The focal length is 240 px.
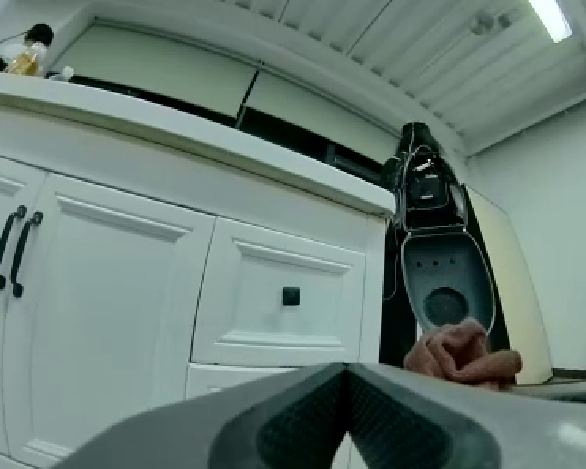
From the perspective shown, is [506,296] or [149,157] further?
[506,296]

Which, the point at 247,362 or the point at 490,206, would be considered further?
the point at 490,206

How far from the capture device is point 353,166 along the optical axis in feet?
6.926

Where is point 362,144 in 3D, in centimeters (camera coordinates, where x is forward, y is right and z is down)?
(219.4, 66.0, -89.9)

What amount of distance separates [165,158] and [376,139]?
92.56 inches

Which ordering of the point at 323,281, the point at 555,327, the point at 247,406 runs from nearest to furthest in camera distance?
the point at 247,406, the point at 323,281, the point at 555,327

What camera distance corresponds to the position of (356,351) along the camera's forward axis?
0.412 meters

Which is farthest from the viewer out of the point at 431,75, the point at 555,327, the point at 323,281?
the point at 431,75

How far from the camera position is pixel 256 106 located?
1.927 m

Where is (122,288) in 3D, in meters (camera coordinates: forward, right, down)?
(0.318, -0.250, 0.074)

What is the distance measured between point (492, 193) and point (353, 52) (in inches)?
87.46

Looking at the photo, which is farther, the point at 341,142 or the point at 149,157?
the point at 341,142

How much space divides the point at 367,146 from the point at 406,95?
862 millimetres

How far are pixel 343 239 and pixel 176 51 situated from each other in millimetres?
2415

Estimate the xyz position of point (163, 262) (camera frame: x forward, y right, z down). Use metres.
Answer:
(0.347, -0.195, 0.041)

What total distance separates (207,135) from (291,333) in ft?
1.175

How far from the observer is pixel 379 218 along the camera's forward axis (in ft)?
1.679

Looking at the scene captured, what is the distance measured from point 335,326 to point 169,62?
2.415 metres

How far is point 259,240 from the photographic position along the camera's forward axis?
1.321ft

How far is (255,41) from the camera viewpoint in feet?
5.989

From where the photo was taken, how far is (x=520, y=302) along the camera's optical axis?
1342mm

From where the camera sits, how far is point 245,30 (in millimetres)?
1808

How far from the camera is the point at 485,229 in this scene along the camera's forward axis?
1.568 m
